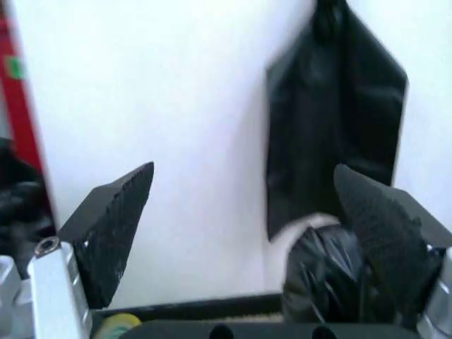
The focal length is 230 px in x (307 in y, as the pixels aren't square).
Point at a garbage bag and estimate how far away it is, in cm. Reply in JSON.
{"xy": [336, 85], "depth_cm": 46.8}
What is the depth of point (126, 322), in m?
0.491
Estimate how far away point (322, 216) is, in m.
0.558
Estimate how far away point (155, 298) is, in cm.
58.9
